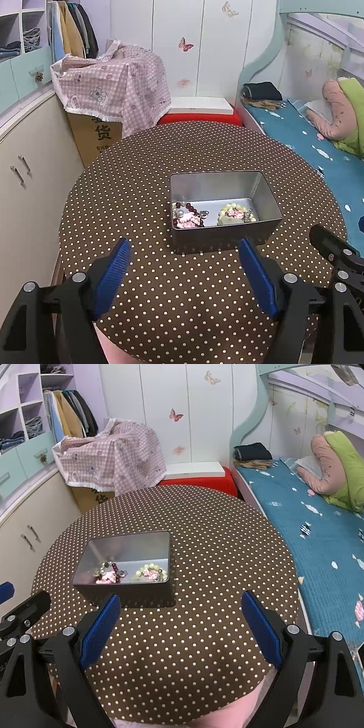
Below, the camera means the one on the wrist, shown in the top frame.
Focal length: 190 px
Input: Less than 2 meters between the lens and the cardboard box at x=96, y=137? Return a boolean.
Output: True
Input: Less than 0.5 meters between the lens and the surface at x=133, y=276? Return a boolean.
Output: True
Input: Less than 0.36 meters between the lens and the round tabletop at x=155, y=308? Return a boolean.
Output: True
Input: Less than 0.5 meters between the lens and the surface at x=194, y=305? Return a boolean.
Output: True
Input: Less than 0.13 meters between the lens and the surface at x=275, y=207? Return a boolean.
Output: False
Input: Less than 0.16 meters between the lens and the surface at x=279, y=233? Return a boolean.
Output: False
